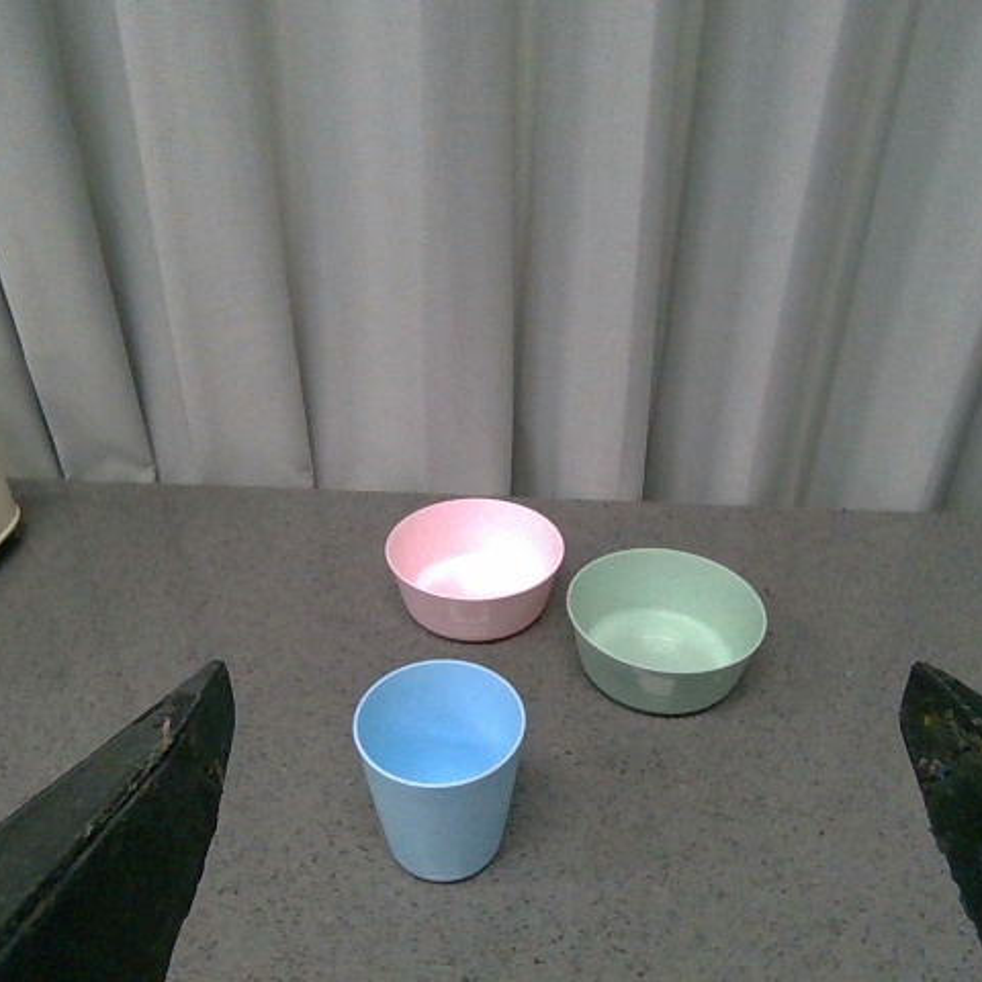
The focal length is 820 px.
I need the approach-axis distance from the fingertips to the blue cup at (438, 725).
22.6 centimeters
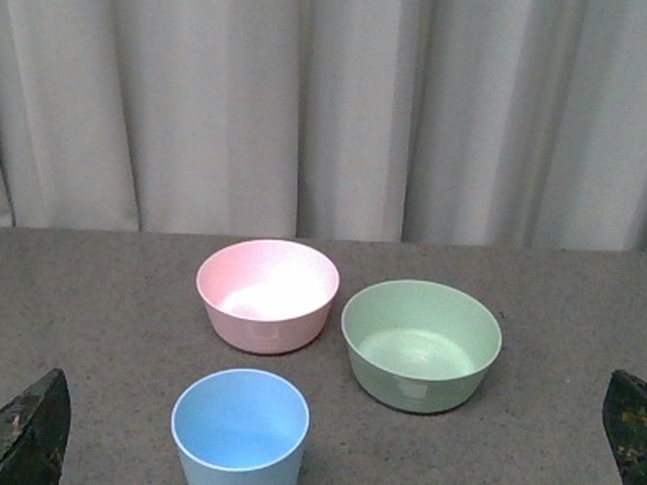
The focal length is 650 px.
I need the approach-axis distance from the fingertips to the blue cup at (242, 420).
22.5 centimeters
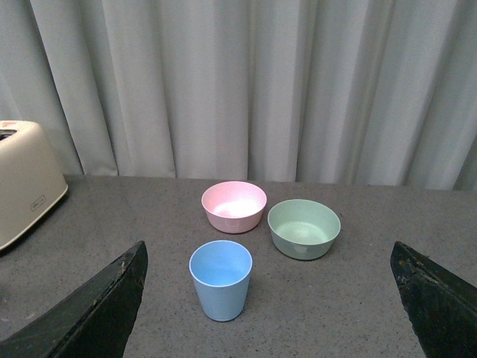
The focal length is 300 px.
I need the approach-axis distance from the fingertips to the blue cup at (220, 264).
22.5 centimeters
